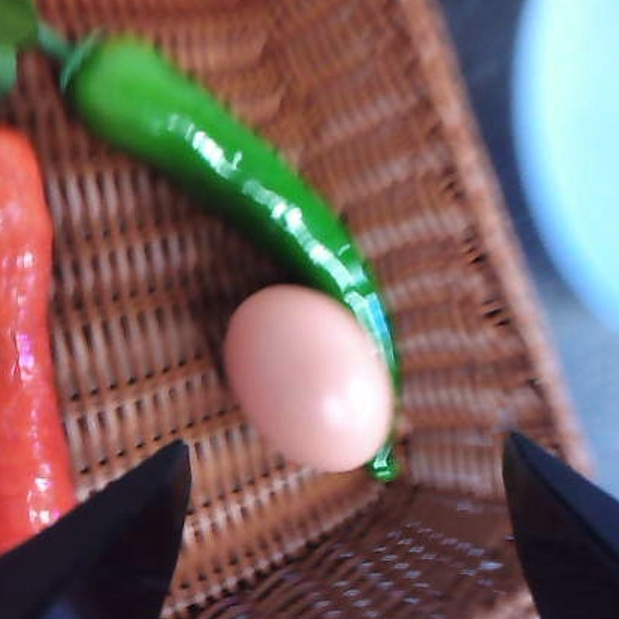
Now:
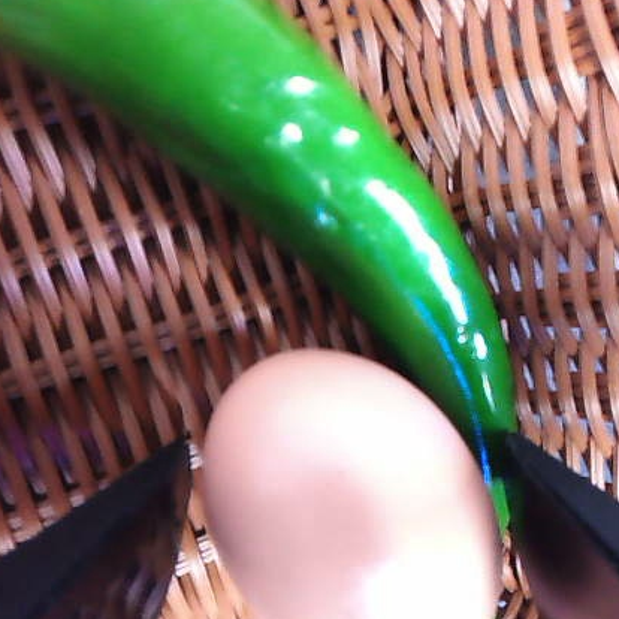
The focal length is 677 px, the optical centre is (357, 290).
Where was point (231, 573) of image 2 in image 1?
[240, 405]
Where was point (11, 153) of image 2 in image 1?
[110, 183]
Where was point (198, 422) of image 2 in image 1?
[203, 348]
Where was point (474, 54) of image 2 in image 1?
[357, 149]
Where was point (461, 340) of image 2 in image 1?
[359, 286]
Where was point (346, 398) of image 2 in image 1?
[304, 303]
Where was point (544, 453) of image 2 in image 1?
on the gripper
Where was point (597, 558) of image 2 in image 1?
on the gripper
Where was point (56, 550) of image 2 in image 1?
on the gripper
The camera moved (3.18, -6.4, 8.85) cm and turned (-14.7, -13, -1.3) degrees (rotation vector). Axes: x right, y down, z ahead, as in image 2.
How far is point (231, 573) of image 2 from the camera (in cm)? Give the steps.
In image 1: (240, 405)
Lens distortion: small
With the camera's turn undone = (240, 405) rotated by (14.7, 13, 1.3) degrees = (395, 228)
Parallax in y = 228 - 573 = -345 px
Pixels from centre = 228 - 290 = -62 px
Depth = (focal length · move down - pixels from centre · move ahead) / parallax = (677 · (-6.4) - (-62) · 8.85) / (-345) = (-4332.8 - (-548.7)) / (-345) = -3784.1 / (-345) = 11.0 cm
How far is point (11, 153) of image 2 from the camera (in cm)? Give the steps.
In image 1: (110, 183)
Lens distortion: small
With the camera's turn undone = (110, 183) rotated by (14.7, 13, 1.3) degrees = (267, 0)
Parallax in x = 267 - 11 = 256 px
Pixels from centre = 267 - 357 = -90 px
Depth = (focal length · move right - pixels from centre · move ahead) / parallax = (677 · 3.18 - (-90) · 8.85) / 256 = (2152.86 - (-796.5)) / 256 = 2949.36 / 256 = 11.5 cm
